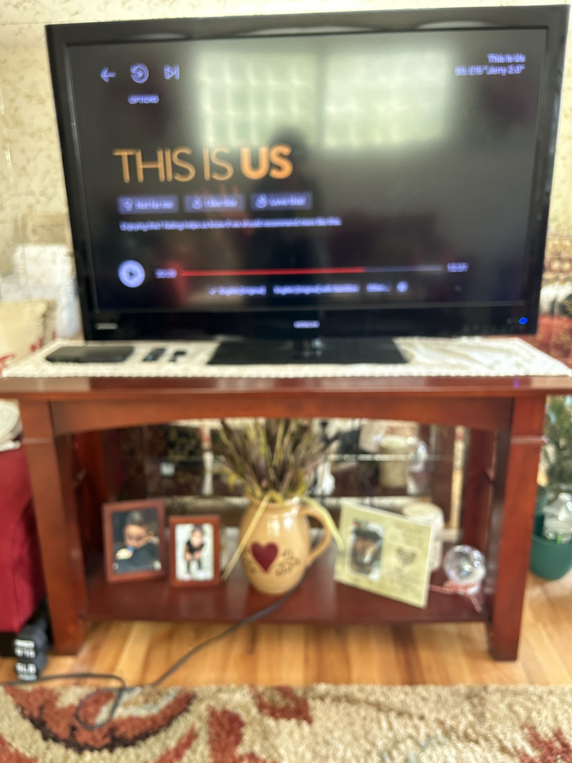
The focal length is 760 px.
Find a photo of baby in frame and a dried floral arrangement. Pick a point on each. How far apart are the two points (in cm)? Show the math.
Photo of baby in frame: at (134, 539), depth ≈ 181.7 cm
Dried floral arrangement: at (273, 466), depth ≈ 168.2 cm
Gap in the image plane ≈ 38.2 cm
Depth gap = 181.7 − 168.2 = 13.5 cm
Total distance = √(gap in the image plane² + depth gap²) = √(38.2² + 13.5²) = 40.5 cm
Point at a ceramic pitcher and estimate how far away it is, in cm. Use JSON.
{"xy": [280, 545], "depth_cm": 170.0}
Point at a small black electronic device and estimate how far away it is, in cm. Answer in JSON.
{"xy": [90, 354], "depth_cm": 169.0}
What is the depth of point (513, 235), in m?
1.65
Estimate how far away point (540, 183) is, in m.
1.61
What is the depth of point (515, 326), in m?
1.70
